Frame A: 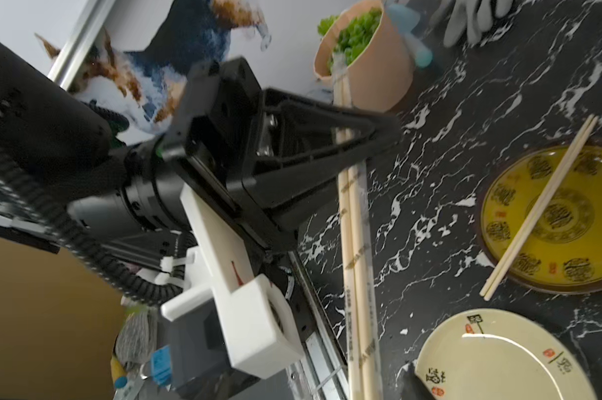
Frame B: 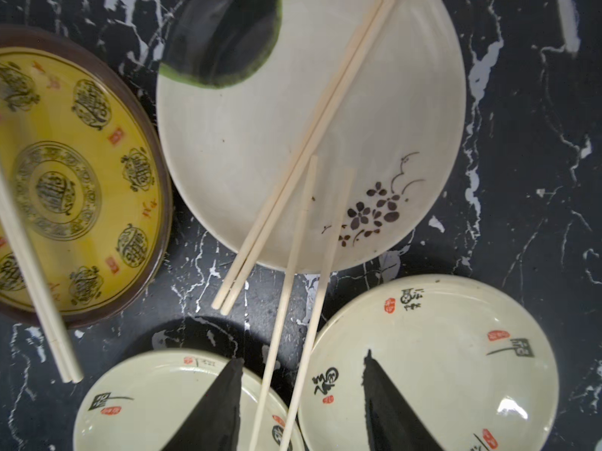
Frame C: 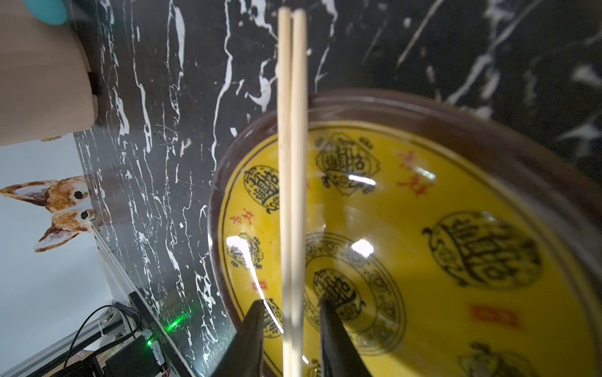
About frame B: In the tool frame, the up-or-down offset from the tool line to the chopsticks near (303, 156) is 59 millimetres up.
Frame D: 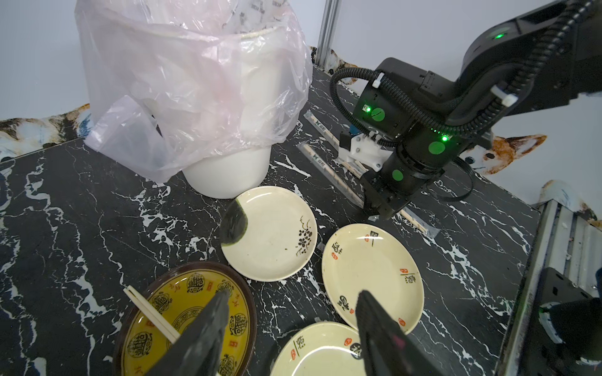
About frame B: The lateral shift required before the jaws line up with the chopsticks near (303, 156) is 6 millimetres left.
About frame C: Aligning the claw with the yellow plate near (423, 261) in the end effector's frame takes 36 millimetres right and 40 millimetres up.
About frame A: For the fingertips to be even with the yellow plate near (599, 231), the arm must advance 197 millimetres.
